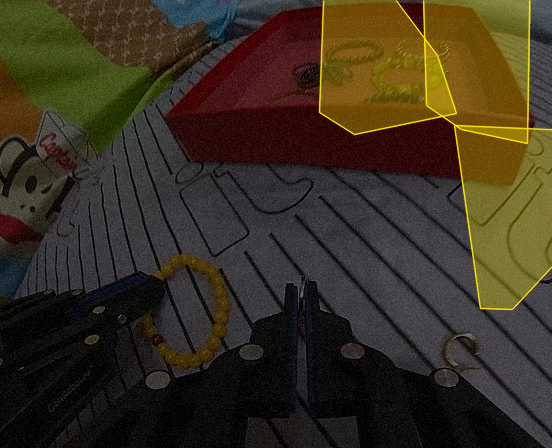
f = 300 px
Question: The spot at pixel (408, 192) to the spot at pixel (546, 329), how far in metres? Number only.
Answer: 0.111

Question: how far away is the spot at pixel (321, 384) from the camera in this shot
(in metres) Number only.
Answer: 0.069

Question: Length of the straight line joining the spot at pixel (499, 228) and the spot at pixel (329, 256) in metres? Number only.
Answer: 0.098

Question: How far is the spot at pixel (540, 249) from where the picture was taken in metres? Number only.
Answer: 0.114

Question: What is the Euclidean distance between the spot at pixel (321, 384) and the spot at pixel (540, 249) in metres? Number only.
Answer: 0.140

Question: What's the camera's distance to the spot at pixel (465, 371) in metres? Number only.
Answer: 0.101

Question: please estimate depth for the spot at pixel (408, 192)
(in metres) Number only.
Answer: 0.162

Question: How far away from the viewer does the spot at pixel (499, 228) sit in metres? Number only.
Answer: 0.131

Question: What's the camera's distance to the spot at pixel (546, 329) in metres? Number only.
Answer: 0.092

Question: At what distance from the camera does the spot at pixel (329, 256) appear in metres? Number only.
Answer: 0.157

